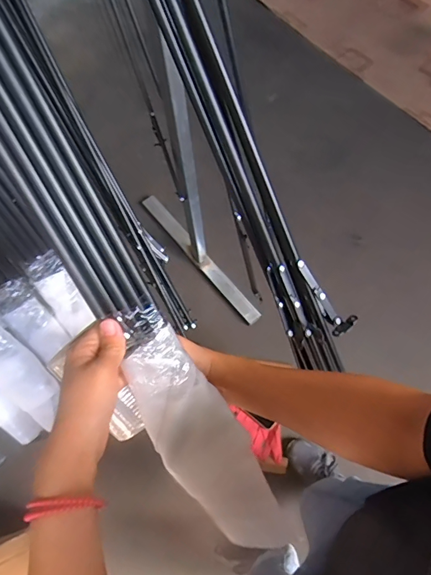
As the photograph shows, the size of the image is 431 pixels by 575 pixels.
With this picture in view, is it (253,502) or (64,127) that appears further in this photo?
(64,127)

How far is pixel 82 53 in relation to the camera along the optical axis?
2.118 metres

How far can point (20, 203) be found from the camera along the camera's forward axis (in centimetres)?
61.2

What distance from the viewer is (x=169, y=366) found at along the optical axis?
36.9cm

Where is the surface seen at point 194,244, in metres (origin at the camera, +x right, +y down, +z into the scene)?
(-0.071, -0.147, 1.452)

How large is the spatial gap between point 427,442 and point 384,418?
38 mm

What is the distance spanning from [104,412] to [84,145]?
535 millimetres

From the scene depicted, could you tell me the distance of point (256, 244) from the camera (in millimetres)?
434

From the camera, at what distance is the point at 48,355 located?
0.596 metres

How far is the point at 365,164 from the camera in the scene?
1.580 meters

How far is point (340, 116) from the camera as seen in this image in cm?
150.4

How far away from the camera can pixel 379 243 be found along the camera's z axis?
1.471m

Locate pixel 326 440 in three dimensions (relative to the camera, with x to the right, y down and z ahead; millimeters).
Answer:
(102, 140, 387)

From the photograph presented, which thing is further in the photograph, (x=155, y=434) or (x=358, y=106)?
(x=358, y=106)

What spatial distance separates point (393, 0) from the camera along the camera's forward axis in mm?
2132

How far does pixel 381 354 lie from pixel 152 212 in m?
0.934

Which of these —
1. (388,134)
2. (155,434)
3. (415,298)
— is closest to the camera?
(155,434)

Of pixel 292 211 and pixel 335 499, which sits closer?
pixel 335 499

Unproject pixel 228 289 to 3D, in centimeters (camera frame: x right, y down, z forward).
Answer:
(4.4, 0.8, 142.1)

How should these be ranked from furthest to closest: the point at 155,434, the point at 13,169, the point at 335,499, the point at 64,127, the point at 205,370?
the point at 64,127 → the point at 13,169 → the point at 335,499 → the point at 205,370 → the point at 155,434

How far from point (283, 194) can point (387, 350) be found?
24.66 inches

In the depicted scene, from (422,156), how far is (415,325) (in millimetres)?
650

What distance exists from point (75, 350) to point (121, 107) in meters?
2.193
